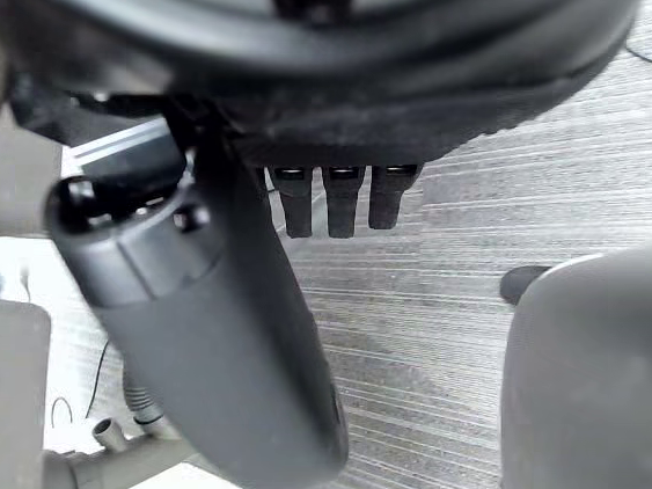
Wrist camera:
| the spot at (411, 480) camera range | 598 millimeters. |
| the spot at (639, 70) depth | 499 millimeters. |
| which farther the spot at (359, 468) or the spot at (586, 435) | The spot at (359, 468). |
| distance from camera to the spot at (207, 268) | 48 millimeters. |
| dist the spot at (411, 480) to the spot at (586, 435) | 578 millimeters. |
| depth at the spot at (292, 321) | 62 millimeters. |
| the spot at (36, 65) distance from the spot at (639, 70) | 690 millimeters. |
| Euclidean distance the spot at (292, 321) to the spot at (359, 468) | 716 millimeters. |
